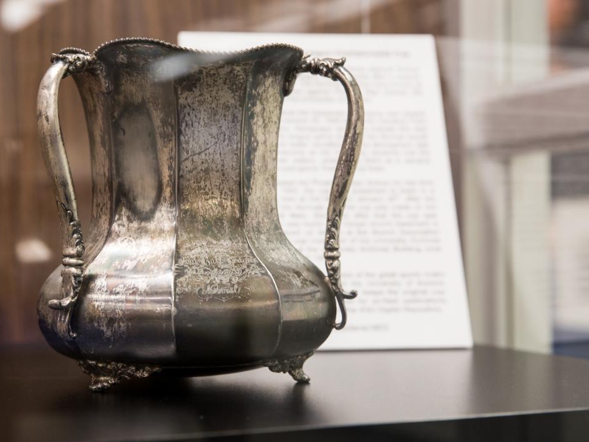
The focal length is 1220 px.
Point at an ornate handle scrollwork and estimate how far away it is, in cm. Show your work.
Location: (63, 179)
Endpoints: (55, 54), (71, 336)
Size in pixels = sqrt((71 - 55)**2 + (336 - 54)**2) = 282 px
Physical size ~ 17.2 cm
Distance = focal length * physical size / size in pixels = 1220 * 17.2 / 282 = 74.4 cm
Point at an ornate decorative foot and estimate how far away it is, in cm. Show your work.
Location: (113, 373)
Endpoints: (83, 371), (160, 370)
Size in pixels = sqrt((160 - 83)**2 + (371 - 370)**2) = 77 px
Physical size ~ 4.8 cm
Distance = focal length * physical size / size in pixels = 1220 * 4.8 / 77 = 76.1 cm
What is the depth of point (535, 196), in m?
1.172
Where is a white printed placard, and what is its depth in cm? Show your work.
Location: (380, 188)
Endpoints: (325, 34), (423, 348)
Size in pixels = sqrt((423 - 325)**2 + (348 - 34)**2) = 329 px
Physical size ~ 28.9 cm
Distance = focal length * physical size / size in pixels = 1220 * 28.9 / 329 = 107.2 cm
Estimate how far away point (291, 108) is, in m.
1.084
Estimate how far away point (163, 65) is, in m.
0.756
